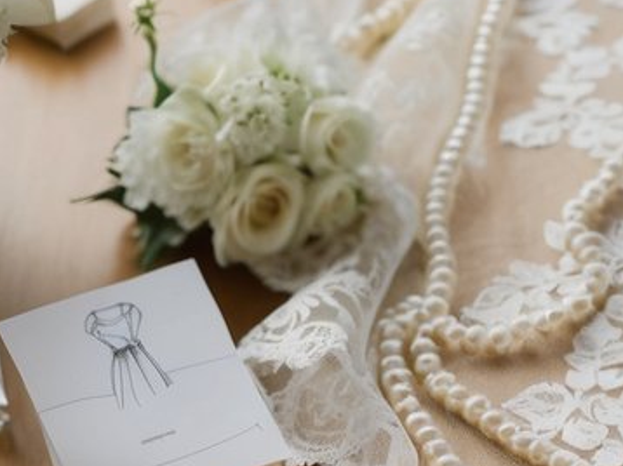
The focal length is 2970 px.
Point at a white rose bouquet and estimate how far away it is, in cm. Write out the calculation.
Pixel: (242, 139)
Endpoints: (154, 0), (289, 256)
Size in the image = sqrt((289 - 154)^2 + (256 - 0)^2) = 289 px
Physical size ≈ 12.2 cm
Distance = focal length * physical size / size in the image = 2970 * 12.2 / 289 = 125.4 cm
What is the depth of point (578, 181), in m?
1.322
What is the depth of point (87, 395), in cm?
120.7
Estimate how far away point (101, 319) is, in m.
1.229
